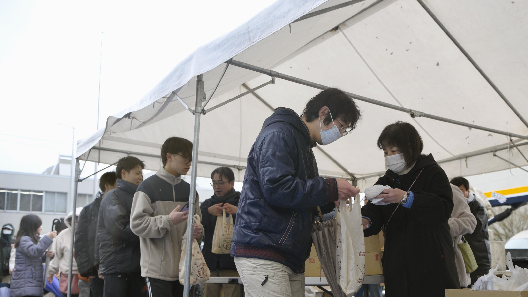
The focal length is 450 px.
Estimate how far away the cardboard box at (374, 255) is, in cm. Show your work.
Edges: (380, 230), (380, 274)
True size ~ 29.0 cm
Size in pixels = 274 - 230 = 44 px
Depth = focal length * true size / size in pixels = 450 * 29.0 / 44 = 296.6 cm
